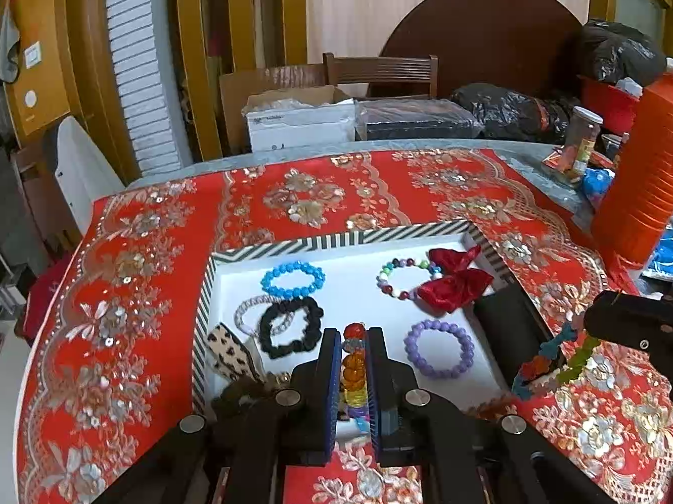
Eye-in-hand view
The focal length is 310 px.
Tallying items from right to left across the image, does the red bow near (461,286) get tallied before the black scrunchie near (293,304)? yes
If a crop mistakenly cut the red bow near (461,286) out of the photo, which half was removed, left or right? right
